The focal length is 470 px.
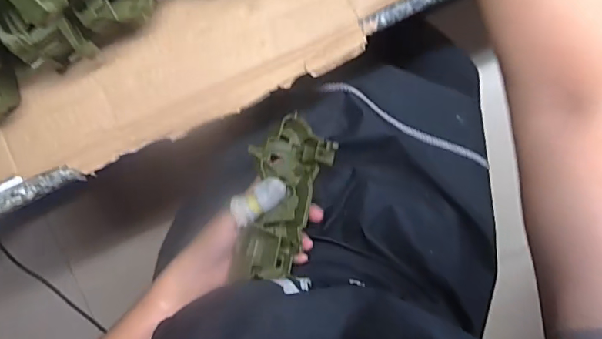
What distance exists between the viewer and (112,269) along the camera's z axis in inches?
45.29

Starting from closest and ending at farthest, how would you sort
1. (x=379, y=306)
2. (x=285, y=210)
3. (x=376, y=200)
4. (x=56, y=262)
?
(x=379, y=306) < (x=285, y=210) < (x=376, y=200) < (x=56, y=262)

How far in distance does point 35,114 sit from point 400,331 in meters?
0.35

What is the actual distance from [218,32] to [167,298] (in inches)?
9.56

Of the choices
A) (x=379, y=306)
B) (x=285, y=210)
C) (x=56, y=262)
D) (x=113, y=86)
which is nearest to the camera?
(x=379, y=306)

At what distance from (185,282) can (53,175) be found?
15.1cm

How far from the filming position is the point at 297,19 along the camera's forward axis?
1.314 ft

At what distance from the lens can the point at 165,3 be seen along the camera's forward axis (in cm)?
40.0

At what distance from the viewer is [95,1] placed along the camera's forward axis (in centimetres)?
34.1

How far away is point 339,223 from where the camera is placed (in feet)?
1.70

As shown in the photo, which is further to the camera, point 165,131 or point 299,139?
point 299,139

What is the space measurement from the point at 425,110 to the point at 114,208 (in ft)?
2.76

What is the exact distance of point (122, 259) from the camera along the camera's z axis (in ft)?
3.79

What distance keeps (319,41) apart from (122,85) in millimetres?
175

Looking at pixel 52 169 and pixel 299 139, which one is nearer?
pixel 52 169

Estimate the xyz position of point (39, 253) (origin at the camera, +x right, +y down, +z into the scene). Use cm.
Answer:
(-61.7, 19.7, 108.5)

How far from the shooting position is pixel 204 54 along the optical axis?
0.40 meters

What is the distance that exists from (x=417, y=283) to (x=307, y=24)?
0.29m

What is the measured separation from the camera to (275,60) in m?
0.40

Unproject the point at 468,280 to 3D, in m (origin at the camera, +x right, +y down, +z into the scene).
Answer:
(0.186, 0.122, 0.540)

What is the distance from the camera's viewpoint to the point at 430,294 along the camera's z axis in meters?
0.51

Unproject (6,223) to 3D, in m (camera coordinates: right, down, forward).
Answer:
(-0.668, 0.123, 1.037)

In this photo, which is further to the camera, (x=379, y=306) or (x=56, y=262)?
(x=56, y=262)
